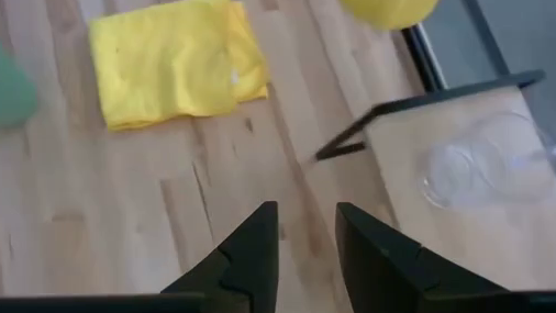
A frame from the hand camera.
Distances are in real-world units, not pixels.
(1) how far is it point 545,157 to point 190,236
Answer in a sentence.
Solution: The estimated distance from point 190,236 to point 545,157 is 372 mm.
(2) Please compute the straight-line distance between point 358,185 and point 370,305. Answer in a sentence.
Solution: Point 358,185 and point 370,305 sit about 418 mm from each other.
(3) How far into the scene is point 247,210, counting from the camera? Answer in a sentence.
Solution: Point 247,210 appears at a camera distance of 452 mm.
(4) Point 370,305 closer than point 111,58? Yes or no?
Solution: yes
